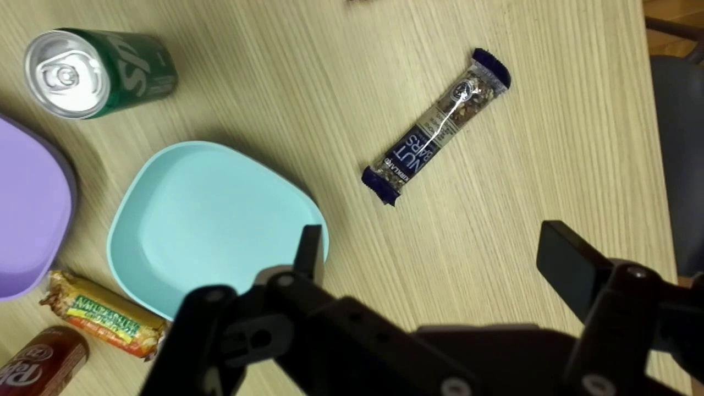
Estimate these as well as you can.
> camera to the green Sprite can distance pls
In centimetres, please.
~27.7 cm
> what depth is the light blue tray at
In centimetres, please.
~39.3 cm
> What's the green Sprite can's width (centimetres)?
~5.6 cm
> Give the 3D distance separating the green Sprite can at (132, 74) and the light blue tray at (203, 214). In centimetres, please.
~15.5 cm
